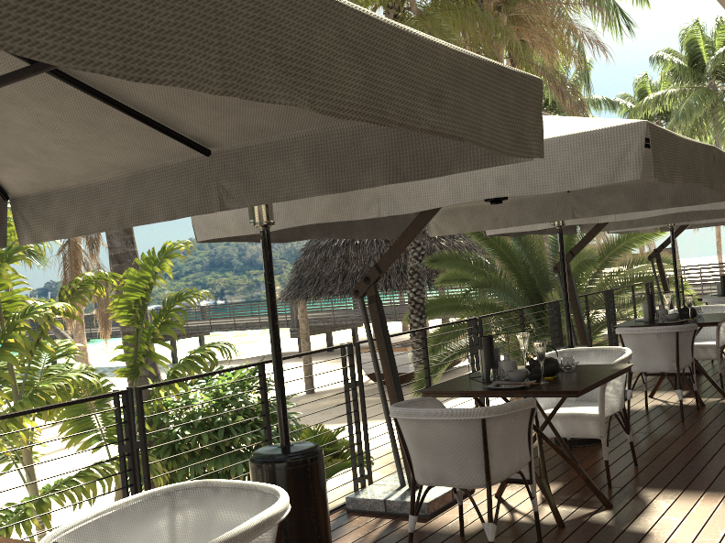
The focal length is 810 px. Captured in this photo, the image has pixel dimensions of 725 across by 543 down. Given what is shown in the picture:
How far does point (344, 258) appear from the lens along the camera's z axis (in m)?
23.4

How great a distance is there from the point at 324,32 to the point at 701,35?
4880 cm

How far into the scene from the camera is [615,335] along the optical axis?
9.50m

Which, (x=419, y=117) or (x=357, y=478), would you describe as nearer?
(x=419, y=117)

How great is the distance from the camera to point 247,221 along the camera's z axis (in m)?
4.05

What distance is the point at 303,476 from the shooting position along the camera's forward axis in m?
3.26

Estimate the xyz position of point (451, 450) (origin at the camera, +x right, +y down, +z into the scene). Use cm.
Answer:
(40, 81, 362)

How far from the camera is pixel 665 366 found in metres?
6.48

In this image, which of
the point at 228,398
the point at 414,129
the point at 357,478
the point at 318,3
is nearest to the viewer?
the point at 318,3

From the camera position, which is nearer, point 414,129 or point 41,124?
point 414,129

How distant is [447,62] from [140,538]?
5.87 feet

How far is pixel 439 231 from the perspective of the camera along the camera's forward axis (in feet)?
20.2

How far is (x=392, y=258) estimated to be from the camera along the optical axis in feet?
16.3

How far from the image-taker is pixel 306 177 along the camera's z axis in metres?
2.56

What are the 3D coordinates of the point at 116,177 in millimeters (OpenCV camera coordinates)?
(-911, -350, 3079)

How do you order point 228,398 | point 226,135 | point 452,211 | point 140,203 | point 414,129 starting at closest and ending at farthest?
point 414,129 → point 226,135 → point 140,203 → point 452,211 → point 228,398

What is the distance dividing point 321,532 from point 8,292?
8023 mm

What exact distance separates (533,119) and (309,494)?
1891mm

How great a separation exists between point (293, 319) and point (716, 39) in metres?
27.8

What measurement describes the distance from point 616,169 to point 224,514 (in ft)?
6.05

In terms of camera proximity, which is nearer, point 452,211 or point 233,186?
point 233,186

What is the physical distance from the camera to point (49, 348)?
10.4 m

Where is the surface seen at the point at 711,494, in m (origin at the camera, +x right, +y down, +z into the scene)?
(1.96, 1.26, 4.45)
